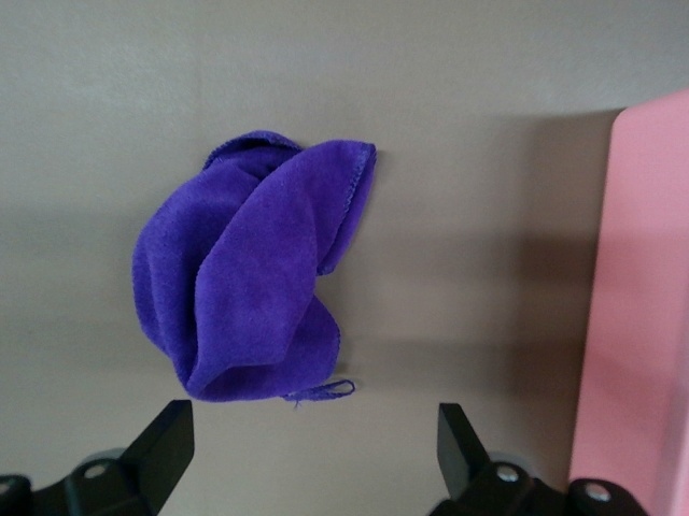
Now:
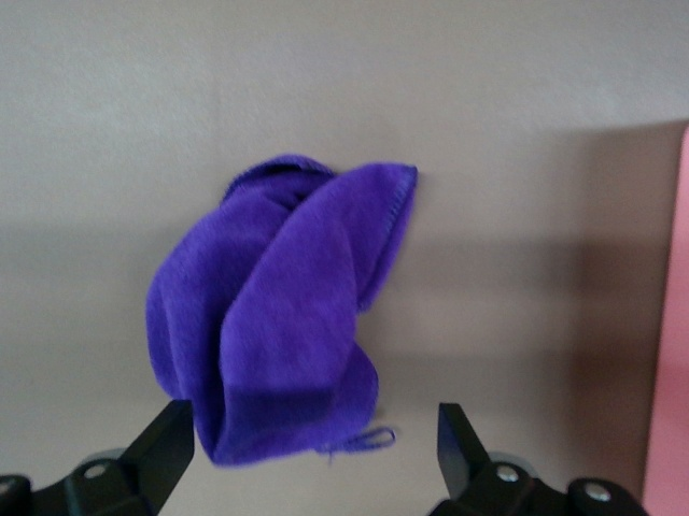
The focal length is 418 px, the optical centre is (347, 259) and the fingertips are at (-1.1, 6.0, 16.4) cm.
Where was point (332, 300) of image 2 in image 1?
[294, 258]
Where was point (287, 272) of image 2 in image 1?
[255, 232]
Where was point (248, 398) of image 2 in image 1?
[217, 336]
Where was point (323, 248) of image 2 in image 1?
[287, 213]
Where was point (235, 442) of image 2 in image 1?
[205, 372]
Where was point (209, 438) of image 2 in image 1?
[184, 371]
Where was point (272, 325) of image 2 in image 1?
[239, 276]
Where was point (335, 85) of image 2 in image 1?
[304, 69]
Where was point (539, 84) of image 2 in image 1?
[487, 73]
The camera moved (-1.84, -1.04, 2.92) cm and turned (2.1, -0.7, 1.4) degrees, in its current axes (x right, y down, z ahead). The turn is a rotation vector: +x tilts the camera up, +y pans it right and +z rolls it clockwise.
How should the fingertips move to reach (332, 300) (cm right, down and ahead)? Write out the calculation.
Match in image 1: (294, 258)
Lens distortion: small
Without the rotation = (294, 258) rotated by (-2.1, 0.7, -1.4) degrees = (299, 275)
Parallax in x = 299 − 332 = -33 px
Pixels from centre = 299 − 347 = -48 px
Depth = (focal length × move right − pixels from centre × move ahead) / parallax = (418 × (-1.84) − (-48) × 2.92) / (-33) = (-769.12 − (-140.16)) / (-33) = -628.96 / (-33) = 19.1 cm
Right of the camera = (x − centre x) × depth / focal length = (332 − 347) × 19.1 / 418 = -0.7 cm
Down from the camera = (y − centre y) × depth / focal length = (300 − 259) × 19.1 / 418 = 1.9 cm
From the fingertips = (right, down, depth) − fingertips = (-0.7, 1.9, 19.1) − (-1.1, 6.0, 16.4) = (0.4, -4.1, 2.7) cm
Between the fingers? no
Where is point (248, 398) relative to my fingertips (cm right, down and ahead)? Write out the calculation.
Match in image 1: (217, 336)
Lens distortion: small
Without the rotation = (217, 336) rotated by (-2.1, 0.7, -1.4) degrees = (224, 355)
Parallax in y = 355 − 398 = -43 px
Pixels from centre = 355 − 259 = 96 px
Depth = (focal length × move down − pixels from centre × move ahead) / parallax = (418 × (-1.04) − 96 × 2.92) / (-43) = (-434.72 − 280.32) / (-43) = -715.04 / (-43) = 16.6 cm
Right of the camera = (x − centre x) × depth / focal length = (248 − 347) × 16.6 / 418 = -3.9 cm
Down from the camera = (y − centre y) × depth / focal length = (398 − 259) × 16.6 / 418 = 5.5 cm
From the fingertips = (right, down, depth) − fingertips = (-3.9, 5.5, 16.6) − (-1.1, 6.0, 16.4) = (-2.8, -0.5, 0.2) cm
Between the fingers? maybe
